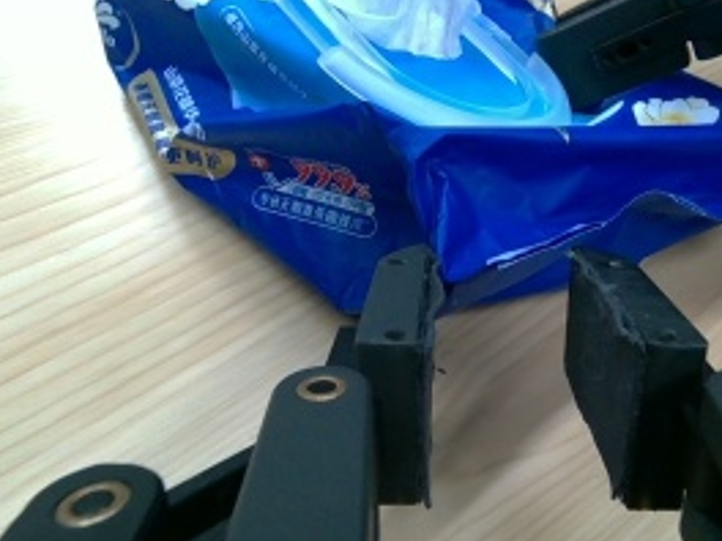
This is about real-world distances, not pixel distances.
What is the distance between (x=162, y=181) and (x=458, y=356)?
9.5cm

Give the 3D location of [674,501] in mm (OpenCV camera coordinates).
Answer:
(42, 31, 73)

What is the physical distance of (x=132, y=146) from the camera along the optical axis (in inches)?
7.15

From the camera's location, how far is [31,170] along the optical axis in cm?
17.5

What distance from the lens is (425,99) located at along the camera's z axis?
12.8cm

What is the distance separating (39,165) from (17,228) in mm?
23

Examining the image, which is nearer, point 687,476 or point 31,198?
point 687,476

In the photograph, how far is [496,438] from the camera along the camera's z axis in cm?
12.8

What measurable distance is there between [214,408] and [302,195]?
1.96 inches

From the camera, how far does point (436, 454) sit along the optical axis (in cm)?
12.6

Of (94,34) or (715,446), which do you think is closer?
(715,446)

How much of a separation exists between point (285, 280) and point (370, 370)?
0.266 ft

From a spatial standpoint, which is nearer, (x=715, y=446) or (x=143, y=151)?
(x=715, y=446)

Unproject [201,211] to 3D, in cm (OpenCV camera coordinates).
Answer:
(-4.2, -1.6, 16.7)

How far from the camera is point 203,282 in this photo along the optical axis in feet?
0.502

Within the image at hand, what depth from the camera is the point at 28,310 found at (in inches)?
5.81

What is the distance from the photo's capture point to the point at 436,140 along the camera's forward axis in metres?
0.105

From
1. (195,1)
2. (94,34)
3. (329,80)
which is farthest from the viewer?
(94,34)

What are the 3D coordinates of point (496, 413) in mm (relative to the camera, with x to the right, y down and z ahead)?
(31, 33, 132)

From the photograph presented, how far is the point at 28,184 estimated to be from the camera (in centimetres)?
17.1

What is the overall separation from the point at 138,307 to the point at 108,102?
78 millimetres

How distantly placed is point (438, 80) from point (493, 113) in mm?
16

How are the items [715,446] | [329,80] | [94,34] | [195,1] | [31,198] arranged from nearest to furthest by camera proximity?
[715,446] → [329,80] → [195,1] → [31,198] → [94,34]
